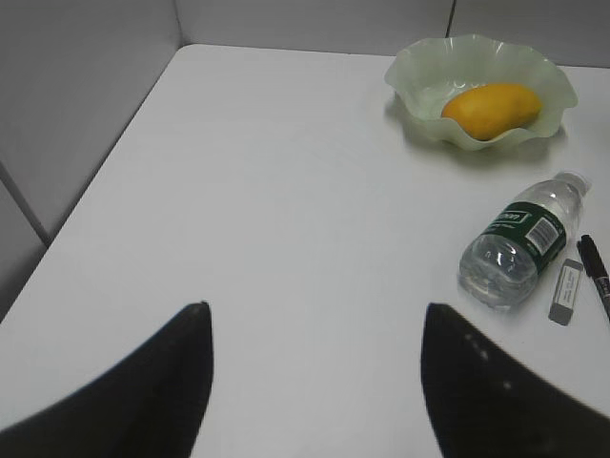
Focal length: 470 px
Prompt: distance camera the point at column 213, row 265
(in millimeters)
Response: Roughly 437 mm.

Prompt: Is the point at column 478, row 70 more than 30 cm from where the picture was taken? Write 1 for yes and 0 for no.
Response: 1

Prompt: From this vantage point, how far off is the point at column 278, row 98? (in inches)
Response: About 24.5 in from the camera.

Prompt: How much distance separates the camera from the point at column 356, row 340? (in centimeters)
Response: Somewhere near 38.4 cm.

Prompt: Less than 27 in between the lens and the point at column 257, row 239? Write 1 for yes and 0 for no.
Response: 1

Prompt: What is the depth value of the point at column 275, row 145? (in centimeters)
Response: The camera is 55.6 cm from the point at column 275, row 145.

